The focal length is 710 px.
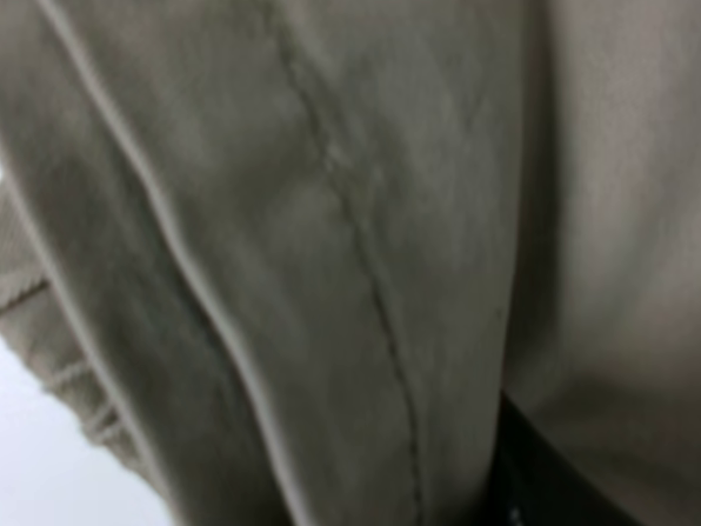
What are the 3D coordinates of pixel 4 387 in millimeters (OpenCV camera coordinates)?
(-98, 35, 207)

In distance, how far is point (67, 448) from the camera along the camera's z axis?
20.8cm

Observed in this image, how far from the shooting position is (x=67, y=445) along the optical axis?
0.208 meters

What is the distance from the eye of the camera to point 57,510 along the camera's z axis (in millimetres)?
212

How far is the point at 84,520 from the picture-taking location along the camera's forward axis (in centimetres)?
21.2

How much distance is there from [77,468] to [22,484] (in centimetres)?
1.8

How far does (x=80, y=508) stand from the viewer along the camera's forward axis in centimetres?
21.2

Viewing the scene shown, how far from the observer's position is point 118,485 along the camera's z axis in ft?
0.684

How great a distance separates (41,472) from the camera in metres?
0.211

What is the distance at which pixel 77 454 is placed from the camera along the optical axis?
20.8 cm

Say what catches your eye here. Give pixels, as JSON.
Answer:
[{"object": "khaki cloth", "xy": [333, 208]}]

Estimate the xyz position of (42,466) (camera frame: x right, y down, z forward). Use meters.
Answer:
(-0.089, 0.059, 0.210)
